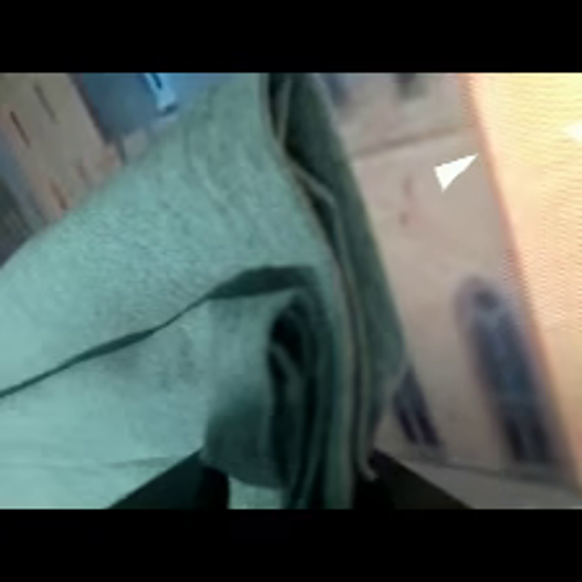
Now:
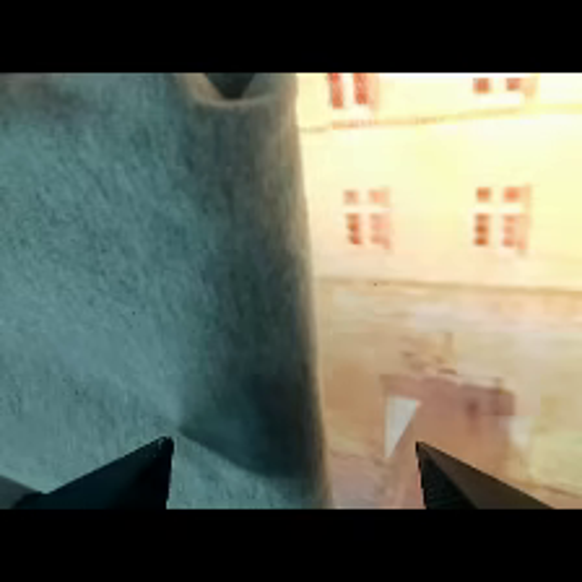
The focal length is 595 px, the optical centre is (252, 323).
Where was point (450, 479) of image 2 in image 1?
on the gripper
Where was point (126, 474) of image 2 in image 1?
on the gripper
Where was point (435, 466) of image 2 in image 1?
on the gripper
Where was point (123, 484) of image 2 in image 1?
on the gripper
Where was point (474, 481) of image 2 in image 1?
on the gripper
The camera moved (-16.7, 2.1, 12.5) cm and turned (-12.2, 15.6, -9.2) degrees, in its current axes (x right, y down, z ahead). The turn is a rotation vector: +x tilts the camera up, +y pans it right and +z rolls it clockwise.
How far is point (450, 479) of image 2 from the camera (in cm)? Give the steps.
In image 1: it moves with the camera, so can't triangulate
Depth ≈ 16.1 cm
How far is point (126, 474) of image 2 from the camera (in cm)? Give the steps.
In image 1: it moves with the camera, so can't triangulate
Depth ≈ 16.1 cm
